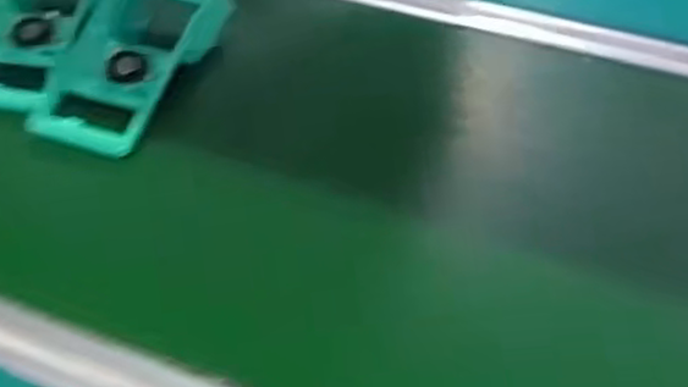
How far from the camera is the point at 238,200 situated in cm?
87.0

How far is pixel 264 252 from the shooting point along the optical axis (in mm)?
901

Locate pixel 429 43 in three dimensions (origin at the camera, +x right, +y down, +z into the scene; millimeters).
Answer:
(86, -151, 897)

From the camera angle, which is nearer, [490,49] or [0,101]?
[0,101]

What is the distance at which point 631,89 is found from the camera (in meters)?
0.858

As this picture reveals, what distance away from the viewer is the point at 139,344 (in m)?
0.844

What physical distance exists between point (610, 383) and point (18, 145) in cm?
60.1

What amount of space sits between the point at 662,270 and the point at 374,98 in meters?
0.320

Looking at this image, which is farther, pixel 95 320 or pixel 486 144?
pixel 486 144

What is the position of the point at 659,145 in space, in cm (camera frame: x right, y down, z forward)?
(29.4, -4.5, 85.2)

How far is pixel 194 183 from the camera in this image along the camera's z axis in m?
0.834

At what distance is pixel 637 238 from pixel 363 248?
0.271 m

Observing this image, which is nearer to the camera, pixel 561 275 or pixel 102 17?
pixel 102 17

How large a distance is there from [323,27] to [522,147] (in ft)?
0.793

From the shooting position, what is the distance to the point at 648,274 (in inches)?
34.27

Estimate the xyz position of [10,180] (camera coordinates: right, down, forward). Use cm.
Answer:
(-28.3, -1.1, 74.2)

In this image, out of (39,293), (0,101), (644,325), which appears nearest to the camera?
(0,101)

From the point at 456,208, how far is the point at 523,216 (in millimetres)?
71

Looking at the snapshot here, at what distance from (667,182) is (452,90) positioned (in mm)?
225

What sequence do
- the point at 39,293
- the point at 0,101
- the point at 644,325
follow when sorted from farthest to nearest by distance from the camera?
the point at 644,325, the point at 39,293, the point at 0,101

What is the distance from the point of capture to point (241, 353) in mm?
905

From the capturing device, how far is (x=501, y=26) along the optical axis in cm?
77.5

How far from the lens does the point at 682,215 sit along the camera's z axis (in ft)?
2.773
